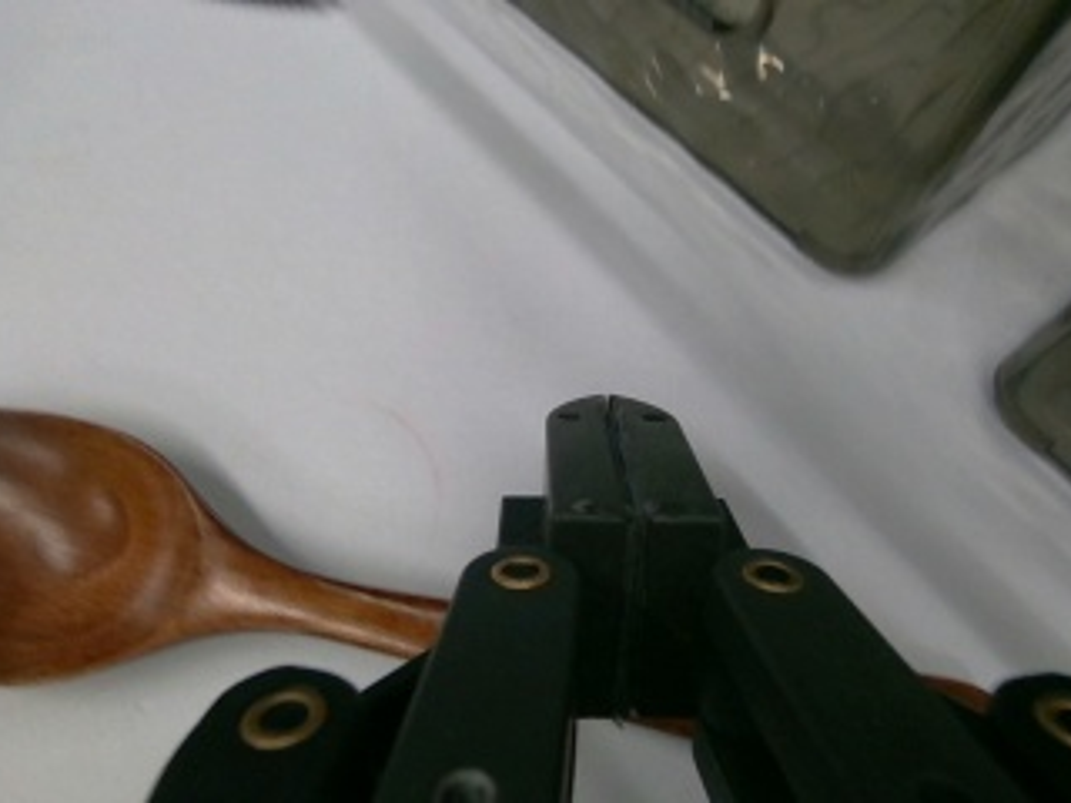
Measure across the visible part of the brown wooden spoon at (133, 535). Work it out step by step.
Real size ≈ 3.4 cm
Edge pixels: (133, 439), (133, 657)
Size in the image = 657 - 439 = 218 px
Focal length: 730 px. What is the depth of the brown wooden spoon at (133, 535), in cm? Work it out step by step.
Depth = focal length × real size / size in the image = 730 × 3.4 / 218 = 11.4 cm
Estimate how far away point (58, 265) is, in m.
0.147
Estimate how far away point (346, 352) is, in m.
0.134
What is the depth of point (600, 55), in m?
0.149
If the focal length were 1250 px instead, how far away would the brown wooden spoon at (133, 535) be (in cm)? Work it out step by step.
Depth = focal length × real size / size in the image = 1250 × 3.4 / 218 = 19.5 cm
